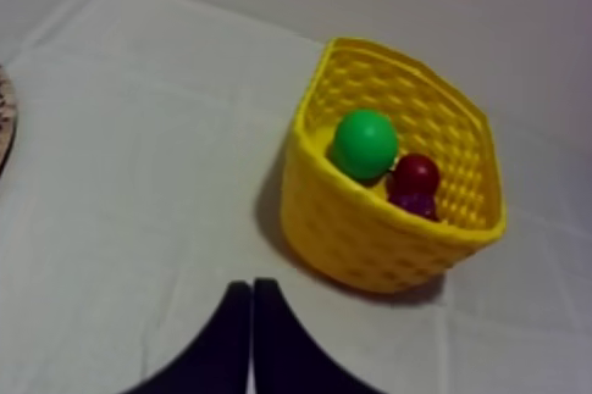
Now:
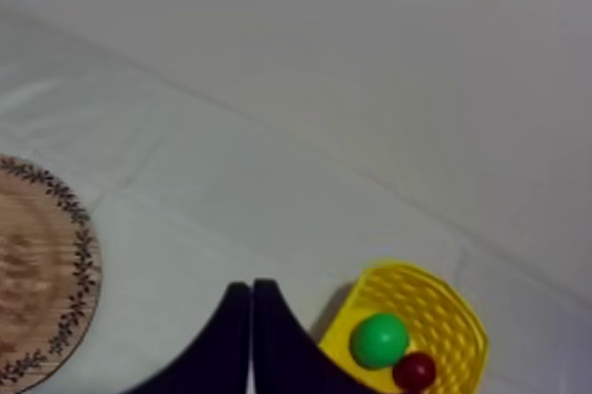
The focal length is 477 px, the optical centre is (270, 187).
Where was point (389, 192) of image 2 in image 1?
[324, 43]
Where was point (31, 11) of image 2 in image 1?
out of view
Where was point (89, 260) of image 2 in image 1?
[2, 100]
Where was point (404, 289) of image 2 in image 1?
[371, 82]
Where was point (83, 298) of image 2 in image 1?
out of view
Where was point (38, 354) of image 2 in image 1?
out of view
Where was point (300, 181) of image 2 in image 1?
[229, 32]
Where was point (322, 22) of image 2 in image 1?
out of view
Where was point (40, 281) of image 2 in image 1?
out of view
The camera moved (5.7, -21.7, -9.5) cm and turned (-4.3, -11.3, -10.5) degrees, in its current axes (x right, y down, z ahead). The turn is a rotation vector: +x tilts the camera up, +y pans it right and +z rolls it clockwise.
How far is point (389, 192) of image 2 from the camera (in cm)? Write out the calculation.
In image 1: (324, 43)
Lens distortion: too large to triangulate
Depth ≈ 66.3 cm
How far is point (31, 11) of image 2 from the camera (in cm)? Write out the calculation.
In image 1: out of view, so can't triangulate
Depth ≈ 65.8 cm
